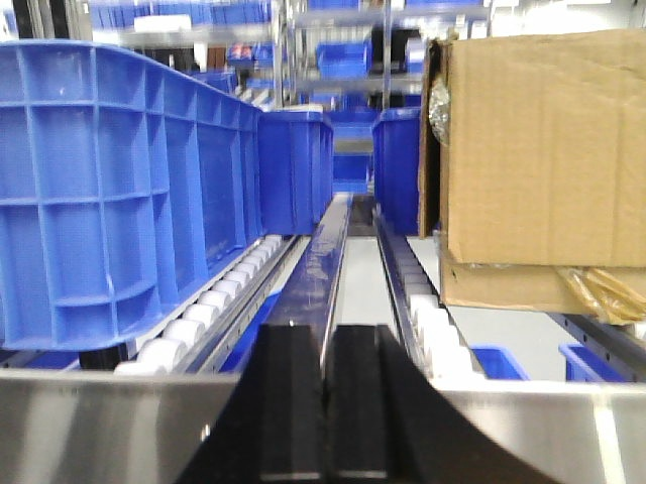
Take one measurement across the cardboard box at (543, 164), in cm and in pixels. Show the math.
True size ≈ 19.0 cm
Opposite edges: (543, 35), (543, 310)
Apparent size = 310 - 35 = 275 px
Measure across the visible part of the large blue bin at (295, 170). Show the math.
True size ≈ 16.9 cm
Opposite edges: (295, 111), (295, 233)
Apparent size = 233 - 111 = 122 px
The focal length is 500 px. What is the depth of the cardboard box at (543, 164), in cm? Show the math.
Depth = focal length × true size / apparent size = 500 × 19.0 / 275 = 34.5 cm
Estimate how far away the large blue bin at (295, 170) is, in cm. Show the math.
Depth = focal length × true size / apparent size = 500 × 16.9 / 122 = 69.3 cm
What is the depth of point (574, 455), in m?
0.206
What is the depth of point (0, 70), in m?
0.247
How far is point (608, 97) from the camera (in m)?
0.329
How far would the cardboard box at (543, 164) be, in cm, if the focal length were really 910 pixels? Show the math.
Depth = focal length × true size / apparent size = 910 × 19.0 / 275 = 62.9 cm
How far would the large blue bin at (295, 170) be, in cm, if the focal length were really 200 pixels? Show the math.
Depth = focal length × true size / apparent size = 200 × 16.9 / 122 = 27.7 cm
